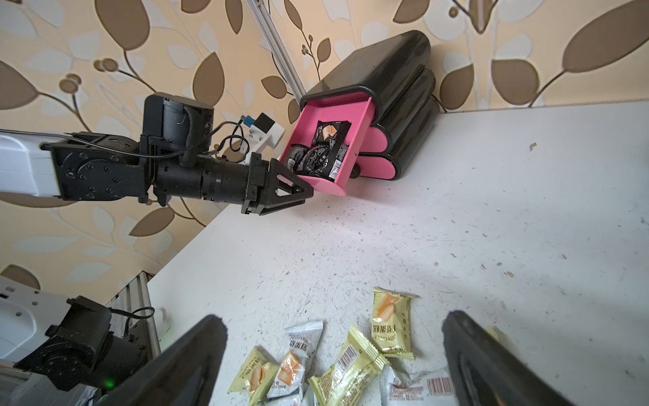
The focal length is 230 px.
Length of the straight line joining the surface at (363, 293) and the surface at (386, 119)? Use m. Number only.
0.264

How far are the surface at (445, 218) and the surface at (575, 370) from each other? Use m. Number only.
0.188

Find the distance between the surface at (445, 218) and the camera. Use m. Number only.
0.341

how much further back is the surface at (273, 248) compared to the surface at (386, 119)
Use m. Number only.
0.080

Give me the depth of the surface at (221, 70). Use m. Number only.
0.684

